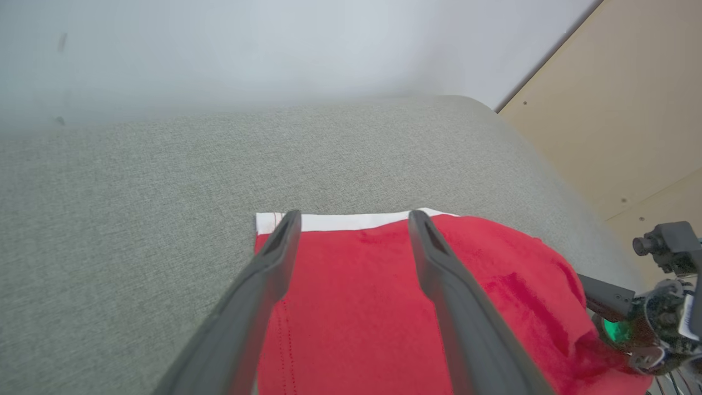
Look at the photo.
- What depth does the camera see the garment at (358,309) at in m?
- roughly 0.184 metres
- how far apart the beige panel at (624,120) and the garment at (358,309)
Report lengths in m.
- roughly 0.891 metres
- Estimate how far from the lens the beige panel at (624,120) is. Report lengths in m.
- roughly 0.667 metres
- How far away from the viewer does the point at (536,207) sit in m?
- roughly 0.374 metres
- Let me know the depth of the point at (612,103). Report lengths in m.
- roughly 0.669 metres
- Please report the distance between the lens and the point at (571,225). Report lengths in m.
- roughly 0.384 metres
- Between the point at (466,61) and the point at (391,267), what's closest to the camera?
- the point at (391,267)
